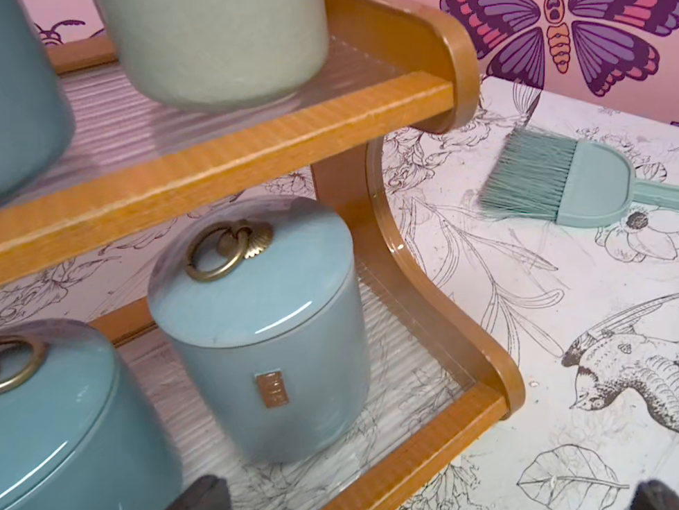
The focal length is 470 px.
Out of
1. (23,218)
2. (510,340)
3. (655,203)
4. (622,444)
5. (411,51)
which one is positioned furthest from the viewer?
(655,203)

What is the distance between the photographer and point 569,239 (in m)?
0.32

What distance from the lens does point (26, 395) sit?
0.17m

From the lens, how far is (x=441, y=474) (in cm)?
22.1

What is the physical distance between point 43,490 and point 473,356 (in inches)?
6.60

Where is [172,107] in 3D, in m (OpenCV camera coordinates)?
(-0.056, -0.048, 0.176)

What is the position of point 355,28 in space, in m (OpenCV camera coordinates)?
(0.008, -0.092, 0.201)

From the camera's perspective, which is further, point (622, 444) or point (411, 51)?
point (622, 444)

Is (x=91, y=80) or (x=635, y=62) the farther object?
(x=635, y=62)

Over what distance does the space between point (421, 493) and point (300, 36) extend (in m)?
0.19

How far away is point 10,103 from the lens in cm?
13.1

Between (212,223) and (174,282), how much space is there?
27 millimetres

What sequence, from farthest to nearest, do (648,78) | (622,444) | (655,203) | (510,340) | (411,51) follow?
(648,78)
(655,203)
(510,340)
(622,444)
(411,51)

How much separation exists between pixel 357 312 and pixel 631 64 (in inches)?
18.38

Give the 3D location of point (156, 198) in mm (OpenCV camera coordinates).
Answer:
(-44, -14, 130)

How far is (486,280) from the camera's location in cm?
30.8

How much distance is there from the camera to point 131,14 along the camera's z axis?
0.501 ft

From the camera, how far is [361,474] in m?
0.23

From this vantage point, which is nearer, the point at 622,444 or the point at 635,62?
the point at 622,444

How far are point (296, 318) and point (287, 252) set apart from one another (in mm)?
25

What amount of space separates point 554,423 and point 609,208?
0.19m

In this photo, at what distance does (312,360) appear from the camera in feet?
0.61

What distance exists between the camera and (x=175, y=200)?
0.433 ft
